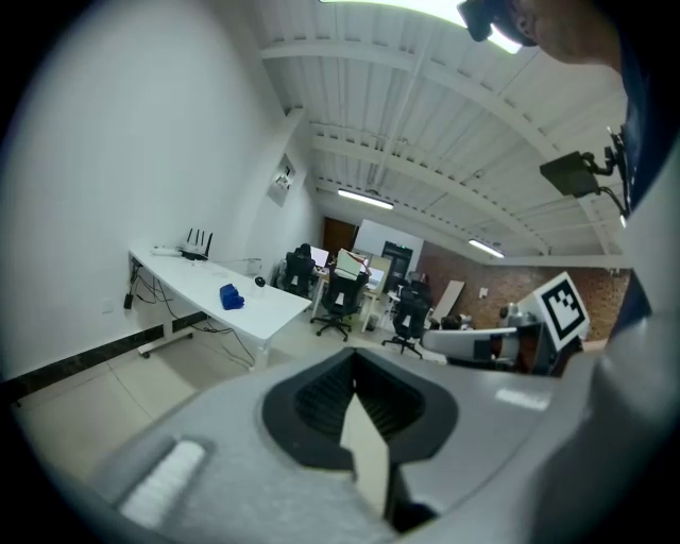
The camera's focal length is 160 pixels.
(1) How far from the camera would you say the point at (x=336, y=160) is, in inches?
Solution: 104.9 in
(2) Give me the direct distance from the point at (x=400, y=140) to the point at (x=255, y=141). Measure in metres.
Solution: 1.763 m
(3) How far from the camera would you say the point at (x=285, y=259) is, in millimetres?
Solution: 3125 mm
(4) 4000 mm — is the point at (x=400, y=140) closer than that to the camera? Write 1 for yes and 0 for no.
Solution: 1
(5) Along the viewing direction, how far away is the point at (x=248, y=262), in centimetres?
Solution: 171.9 cm
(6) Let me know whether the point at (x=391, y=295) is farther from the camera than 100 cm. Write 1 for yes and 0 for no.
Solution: 1
